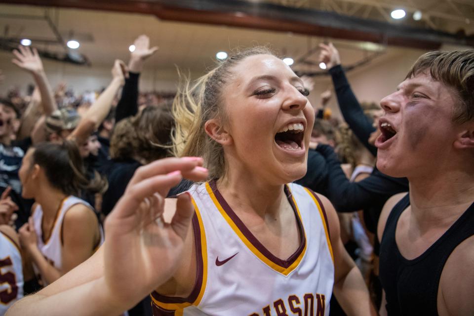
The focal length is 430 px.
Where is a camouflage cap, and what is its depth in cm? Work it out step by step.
Location: (62, 120)
Opposite edges: (46, 125), (80, 116)
Size in pixels = √((80 - 46)² + (125 - 116)²) = 35 px
Physical size ≈ 21.0 cm
Depth = focal length · physical size / size in pixels = 430 · 21.0 / 35 = 258.0 cm
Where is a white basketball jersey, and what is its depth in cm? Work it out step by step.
Location: (55, 234)
Opposite edges: (38, 280), (71, 195)
Size in pixels = √((71 - 38)² + (280 - 195)²) = 91 px
Physical size ≈ 38.3 cm
Depth = focal length · physical size / size in pixels = 430 · 38.3 / 91 = 181.0 cm
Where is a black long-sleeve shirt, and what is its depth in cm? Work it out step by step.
Location: (337, 177)
Opposite edges: (337, 65), (373, 231)
Size in pixels = √((373 - 337)² + (231 - 65)²) = 170 px
Physical size ≈ 72.3 cm
Depth = focal length · physical size / size in pixels = 430 · 72.3 / 170 = 182.9 cm
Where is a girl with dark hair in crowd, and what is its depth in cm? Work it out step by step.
Location: (57, 211)
Opposite edges: (55, 143), (59, 277)
Size in pixels = √((59 - 55)² + (277 - 143)²) = 134 px
Physical size ≈ 58.4 cm
Depth = focal length · physical size / size in pixels = 430 · 58.4 / 134 = 187.4 cm
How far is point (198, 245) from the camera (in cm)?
118.3
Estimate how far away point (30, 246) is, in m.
1.806
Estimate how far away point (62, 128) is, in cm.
252.7
